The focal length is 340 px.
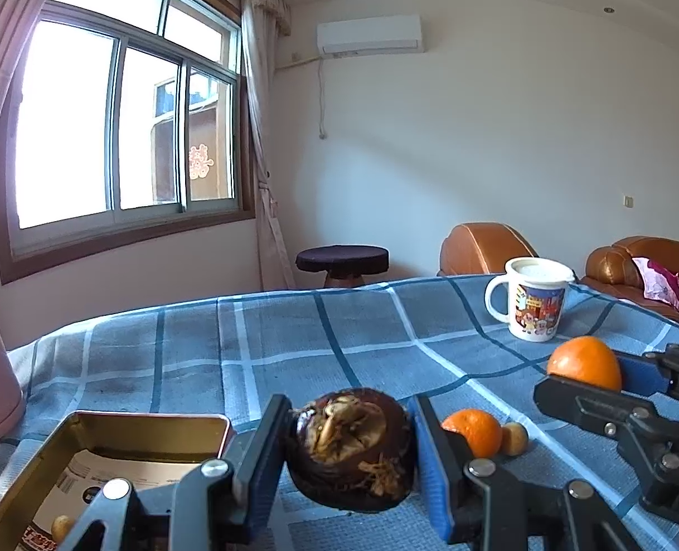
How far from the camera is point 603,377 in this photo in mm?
103

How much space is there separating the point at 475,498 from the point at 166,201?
189.5cm

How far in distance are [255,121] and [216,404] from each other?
88.64 inches

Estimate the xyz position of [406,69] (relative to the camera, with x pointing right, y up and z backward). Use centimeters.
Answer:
(47.9, 156.9, -219.4)

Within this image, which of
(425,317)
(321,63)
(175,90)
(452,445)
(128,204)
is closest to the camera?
(452,445)

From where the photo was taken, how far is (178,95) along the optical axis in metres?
1.56

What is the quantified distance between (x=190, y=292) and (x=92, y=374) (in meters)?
1.47

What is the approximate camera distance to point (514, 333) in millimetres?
427

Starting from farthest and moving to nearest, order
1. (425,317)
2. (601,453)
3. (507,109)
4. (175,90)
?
(507,109) → (175,90) → (425,317) → (601,453)

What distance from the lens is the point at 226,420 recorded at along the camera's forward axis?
20.0 cm

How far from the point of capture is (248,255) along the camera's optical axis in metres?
2.31

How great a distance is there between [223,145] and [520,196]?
2.14 m

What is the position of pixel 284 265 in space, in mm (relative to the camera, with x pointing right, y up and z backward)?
(-401, 76, -2453)

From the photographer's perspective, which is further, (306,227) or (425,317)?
(306,227)

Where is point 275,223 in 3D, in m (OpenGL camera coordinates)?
(-0.458, 0.378, -2.412)

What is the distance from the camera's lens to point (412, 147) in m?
2.33

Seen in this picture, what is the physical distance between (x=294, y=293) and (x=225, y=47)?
2.46 metres

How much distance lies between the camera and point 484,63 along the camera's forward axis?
2045 millimetres

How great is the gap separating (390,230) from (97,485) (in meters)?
2.46

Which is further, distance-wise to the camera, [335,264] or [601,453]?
[335,264]

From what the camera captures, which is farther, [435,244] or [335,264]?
[435,244]

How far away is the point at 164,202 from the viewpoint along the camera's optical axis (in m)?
1.61

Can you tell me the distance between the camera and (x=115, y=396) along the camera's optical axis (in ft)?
0.95
